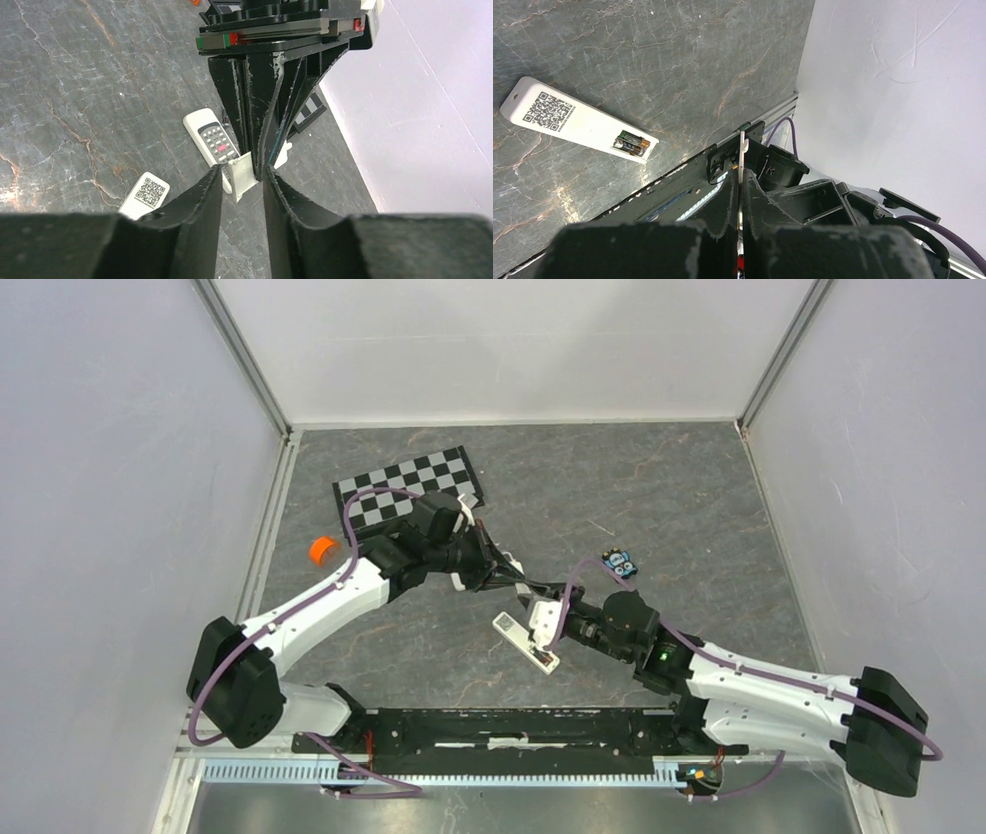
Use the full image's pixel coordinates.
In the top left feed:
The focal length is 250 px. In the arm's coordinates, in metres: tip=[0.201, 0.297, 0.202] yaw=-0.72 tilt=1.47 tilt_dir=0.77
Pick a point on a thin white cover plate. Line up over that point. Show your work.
Thin white cover plate: at (241, 174)
Where the gripper would land: (240, 169)
Gap right in the image ≈ 0.003 m
Gap up in the image ≈ 0.000 m
Image right, in the arm's axes = (cos(yaw), sin(yaw)) = (cos(-0.72), sin(-0.72)) = (0.752, -0.659)
Image up, in the arm's axes = (-sin(yaw), cos(yaw)) = (0.659, 0.752)
Move = gap right * image right + gap up * image up = 0.003 * (0.752, -0.659) + 0.000 * (0.659, 0.752) = (0.002, -0.002) m
Goal = tip + move = (0.201, 0.297) + (0.002, -0.002) = (0.203, 0.295) m
Distance to move = sqrt(0.002^2 + (-0.002)^2) = 0.003 m
Lined up already (within 0.02 m)? 0.003 < 0.02, so yes
